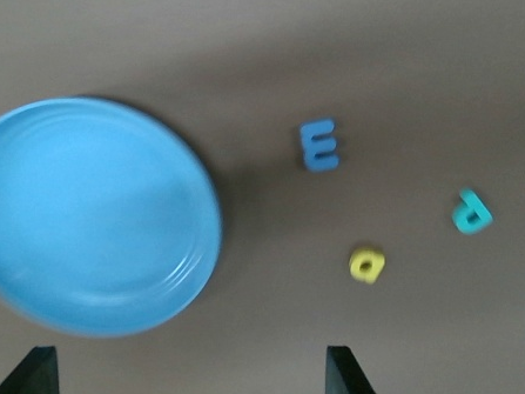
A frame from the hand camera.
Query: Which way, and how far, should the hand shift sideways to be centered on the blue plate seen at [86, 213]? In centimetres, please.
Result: left 9.6 centimeters
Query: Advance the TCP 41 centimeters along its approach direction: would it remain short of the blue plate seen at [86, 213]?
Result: nope
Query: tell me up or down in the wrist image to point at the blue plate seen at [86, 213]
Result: up
